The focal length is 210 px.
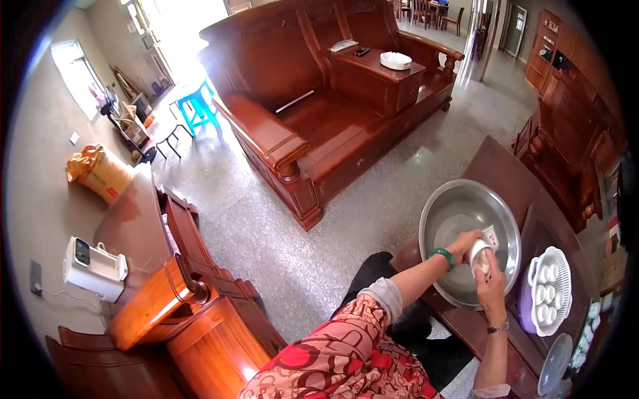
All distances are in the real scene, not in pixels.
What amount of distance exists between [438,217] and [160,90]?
451.8 cm

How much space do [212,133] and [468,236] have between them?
1.971 meters

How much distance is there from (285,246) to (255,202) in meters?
0.362

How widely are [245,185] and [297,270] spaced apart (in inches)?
26.64

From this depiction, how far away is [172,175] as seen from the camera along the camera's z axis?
1.519 metres

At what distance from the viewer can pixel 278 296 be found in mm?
966

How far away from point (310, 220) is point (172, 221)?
2.462ft

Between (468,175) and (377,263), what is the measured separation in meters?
0.448

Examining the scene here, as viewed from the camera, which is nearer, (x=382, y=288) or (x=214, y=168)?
(x=382, y=288)

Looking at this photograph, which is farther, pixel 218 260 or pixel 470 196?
pixel 218 260

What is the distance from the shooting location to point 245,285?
36.20 inches

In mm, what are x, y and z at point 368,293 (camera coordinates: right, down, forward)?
(77, 151, 300)

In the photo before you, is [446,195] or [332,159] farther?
[332,159]

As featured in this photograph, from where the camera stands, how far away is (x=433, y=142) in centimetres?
129.1

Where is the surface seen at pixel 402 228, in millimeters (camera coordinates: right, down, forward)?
(447, 159, 1055)

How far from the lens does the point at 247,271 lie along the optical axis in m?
1.048

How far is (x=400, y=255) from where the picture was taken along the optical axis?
21.71 inches

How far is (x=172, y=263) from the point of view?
0.480 meters

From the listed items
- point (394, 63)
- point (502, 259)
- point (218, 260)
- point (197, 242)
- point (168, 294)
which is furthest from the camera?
point (218, 260)

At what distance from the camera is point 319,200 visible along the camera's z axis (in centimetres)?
99.4

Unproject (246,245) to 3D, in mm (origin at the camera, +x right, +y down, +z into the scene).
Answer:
(-433, 269, 1126)

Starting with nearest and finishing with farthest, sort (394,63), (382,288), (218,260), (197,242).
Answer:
(382,288)
(394,63)
(197,242)
(218,260)

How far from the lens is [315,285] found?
38.41 inches
